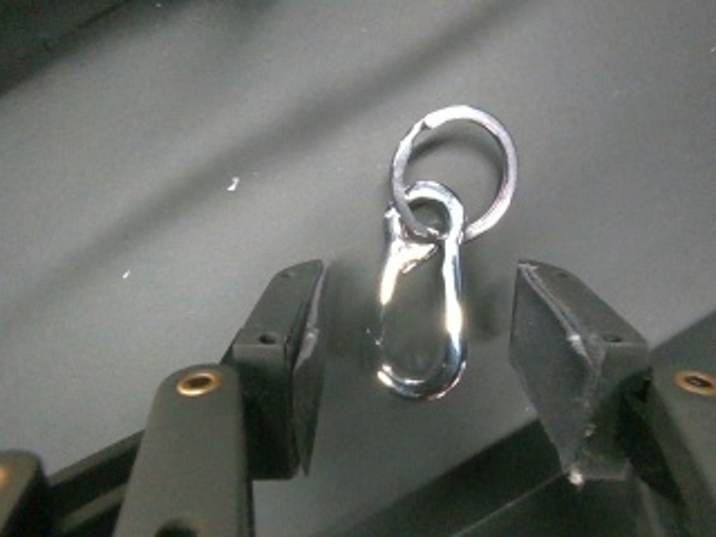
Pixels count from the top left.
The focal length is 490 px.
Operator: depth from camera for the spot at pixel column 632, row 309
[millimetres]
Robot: 117 mm.
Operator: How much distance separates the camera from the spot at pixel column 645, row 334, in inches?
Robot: About 4.6 in.
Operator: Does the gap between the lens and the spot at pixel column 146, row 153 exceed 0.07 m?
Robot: yes
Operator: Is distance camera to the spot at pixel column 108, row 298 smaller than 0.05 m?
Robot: no
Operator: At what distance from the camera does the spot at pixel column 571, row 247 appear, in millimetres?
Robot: Roughly 116 mm.
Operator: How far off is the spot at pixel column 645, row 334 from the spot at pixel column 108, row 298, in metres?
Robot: Looks like 0.131 m.
